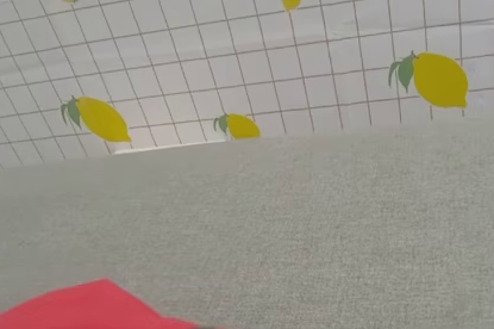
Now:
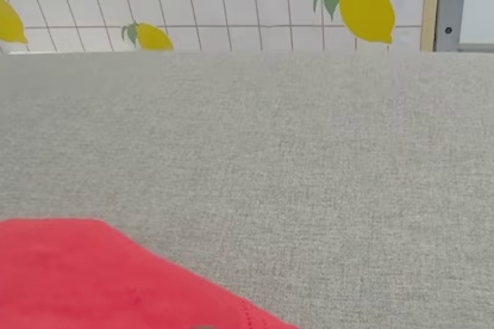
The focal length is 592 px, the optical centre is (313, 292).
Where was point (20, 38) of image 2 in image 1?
[125, 138]
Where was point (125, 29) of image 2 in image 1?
[217, 121]
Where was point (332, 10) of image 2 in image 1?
[407, 83]
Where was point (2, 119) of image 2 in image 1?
[130, 209]
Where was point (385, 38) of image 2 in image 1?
[459, 103]
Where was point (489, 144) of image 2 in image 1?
out of view
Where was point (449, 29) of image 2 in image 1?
out of view
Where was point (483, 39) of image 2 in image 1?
out of view
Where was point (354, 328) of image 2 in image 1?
out of view
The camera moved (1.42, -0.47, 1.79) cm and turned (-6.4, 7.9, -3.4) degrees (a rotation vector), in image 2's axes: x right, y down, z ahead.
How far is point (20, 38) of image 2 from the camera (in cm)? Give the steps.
In image 1: (125, 138)
Lens distortion: small
Corrected for the turn = (125, 138) rotated by (6.4, -7.9, 3.4) degrees = (34, 39)
Parallax in x = 34 − 20 = 14 px
Pixels from centre = 34 − 313 = -279 px
Depth = (focal length × move right − pixels from centre × move ahead) / parallax = (592 × 1.42 − (-279) × 1.79) / 14 = (840.64 − (-499.41)) / 14 = 1340.05 / 14 = 95.7 cm
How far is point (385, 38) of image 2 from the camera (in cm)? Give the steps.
In image 1: (459, 103)
Lens distortion: small
Corrected for the turn = (459, 103) rotated by (6.4, -7.9, 3.4) degrees = (392, 40)
Parallax in x = 392 − 385 = 7 px, too small to triangulate
Estimated depth ≈ 86.9 cm
